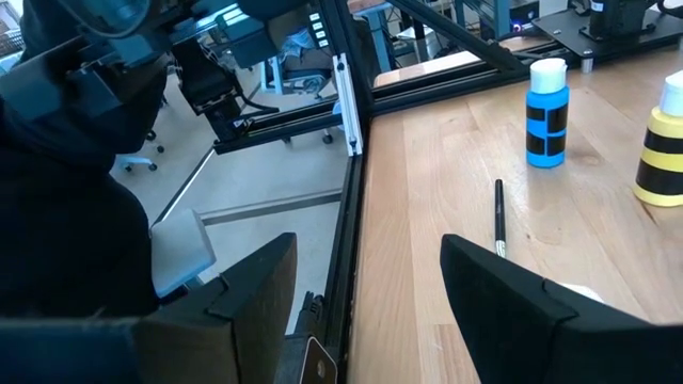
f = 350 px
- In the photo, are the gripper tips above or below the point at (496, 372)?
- Above.
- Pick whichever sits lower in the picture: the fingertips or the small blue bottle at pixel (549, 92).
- The fingertips.
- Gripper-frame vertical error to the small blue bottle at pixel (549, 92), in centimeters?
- Up by 3 cm.
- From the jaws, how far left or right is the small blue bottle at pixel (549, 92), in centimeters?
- Right by 17 cm.
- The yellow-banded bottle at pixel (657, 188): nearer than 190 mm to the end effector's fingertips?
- No.
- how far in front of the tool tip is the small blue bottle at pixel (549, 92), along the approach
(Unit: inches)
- 8 in.
